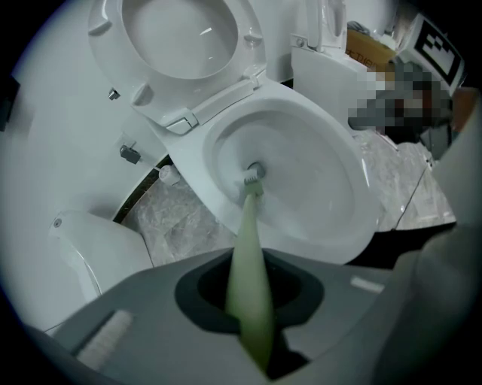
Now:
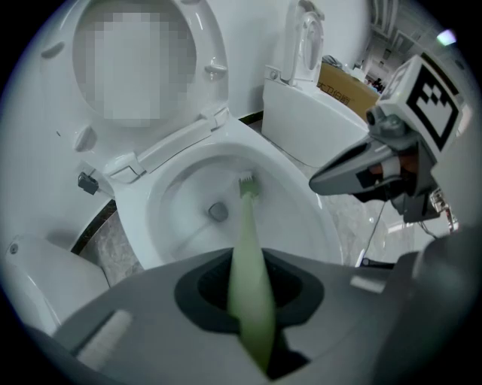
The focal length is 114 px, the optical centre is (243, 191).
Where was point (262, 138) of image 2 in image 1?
[301, 95]
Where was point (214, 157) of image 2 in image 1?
[256, 114]
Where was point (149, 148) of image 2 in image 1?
[201, 104]
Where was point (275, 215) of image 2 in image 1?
[315, 166]
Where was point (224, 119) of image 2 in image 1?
[264, 80]
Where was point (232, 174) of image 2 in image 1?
[271, 133]
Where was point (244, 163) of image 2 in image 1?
[285, 119]
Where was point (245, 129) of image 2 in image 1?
[285, 88]
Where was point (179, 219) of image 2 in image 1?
[224, 173]
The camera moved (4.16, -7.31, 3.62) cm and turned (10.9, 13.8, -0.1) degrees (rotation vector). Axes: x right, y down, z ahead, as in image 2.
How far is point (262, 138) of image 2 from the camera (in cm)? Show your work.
Same point in image 1: (301, 95)
Lens distortion: too large to triangulate
Depth by eye ≈ 27.1 cm
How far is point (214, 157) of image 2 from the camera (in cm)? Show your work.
Same point in image 1: (256, 114)
Lens distortion: too large to triangulate
Depth by eye ≈ 29.2 cm
